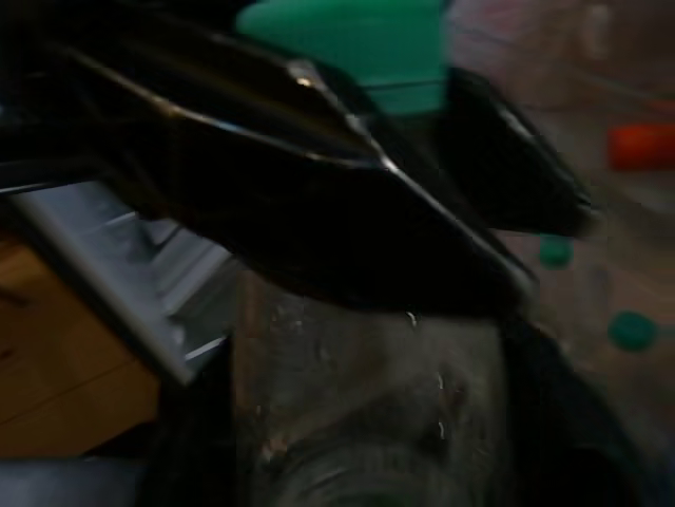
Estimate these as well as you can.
How far does the spot at (17, 186) lie from the point of view of this shot?
Close to 5.1 in.
Could you estimate how far the spot at (236, 397) is from the camera?
Roughly 2.7 in.
Estimate the camera's range to the spot at (561, 373).
Maybe 2.7 in.
From the camera, how far is the spot at (215, 439)?
2.6 in from the camera.
How much distance separates the camera from the spot at (523, 338)?
Approximately 2.9 in.
distance camera the spot at (235, 450)
2.6 in from the camera.
Determine the distance from the spot at (236, 397) to the spot at (17, 186).
~4.3 in
